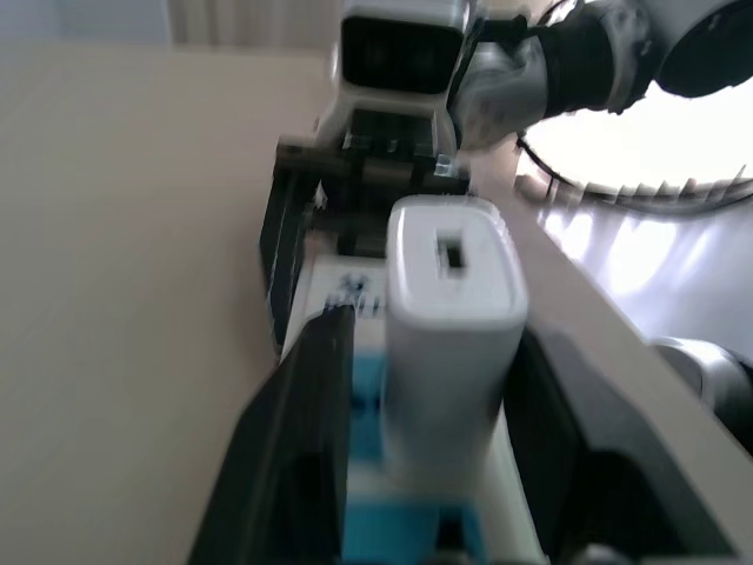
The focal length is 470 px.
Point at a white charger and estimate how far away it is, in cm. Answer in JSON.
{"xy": [454, 306], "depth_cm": 8.0}
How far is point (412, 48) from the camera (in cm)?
16.3
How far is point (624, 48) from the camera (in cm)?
25.4
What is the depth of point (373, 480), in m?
0.102
